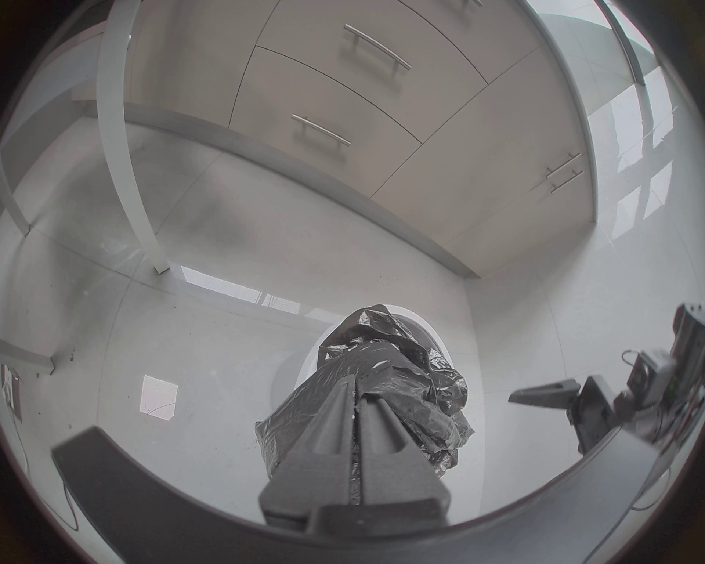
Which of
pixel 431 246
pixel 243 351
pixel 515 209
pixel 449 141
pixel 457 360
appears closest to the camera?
pixel 243 351

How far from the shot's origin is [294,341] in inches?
14.99

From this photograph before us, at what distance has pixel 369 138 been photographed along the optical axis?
1.317ft

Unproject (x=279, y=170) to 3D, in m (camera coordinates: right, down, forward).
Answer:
(-0.233, -0.358, 0.535)

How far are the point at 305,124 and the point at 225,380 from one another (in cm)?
55.6

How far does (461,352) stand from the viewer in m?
0.732

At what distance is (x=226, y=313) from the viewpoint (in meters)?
0.324

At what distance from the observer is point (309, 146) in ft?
1.379

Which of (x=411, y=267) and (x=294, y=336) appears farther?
(x=411, y=267)

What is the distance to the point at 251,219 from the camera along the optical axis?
1.415ft

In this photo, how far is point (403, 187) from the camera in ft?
1.697

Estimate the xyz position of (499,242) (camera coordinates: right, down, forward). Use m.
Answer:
(0.619, -0.168, 0.667)

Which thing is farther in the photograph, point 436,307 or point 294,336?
point 436,307

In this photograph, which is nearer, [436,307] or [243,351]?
[243,351]

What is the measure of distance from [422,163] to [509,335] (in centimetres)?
84.0

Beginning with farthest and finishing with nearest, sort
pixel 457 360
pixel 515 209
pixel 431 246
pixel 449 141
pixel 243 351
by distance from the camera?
pixel 431 246
pixel 457 360
pixel 515 209
pixel 449 141
pixel 243 351

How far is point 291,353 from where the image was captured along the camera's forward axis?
367 mm

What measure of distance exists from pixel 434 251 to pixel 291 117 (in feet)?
2.511

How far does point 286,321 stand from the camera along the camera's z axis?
1.273 ft

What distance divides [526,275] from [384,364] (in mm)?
1012

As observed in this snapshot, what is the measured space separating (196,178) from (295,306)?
43.9cm

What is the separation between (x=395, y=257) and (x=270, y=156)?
551mm

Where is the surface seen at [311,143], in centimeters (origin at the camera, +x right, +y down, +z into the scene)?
(-10.4, -35.5, 41.3)
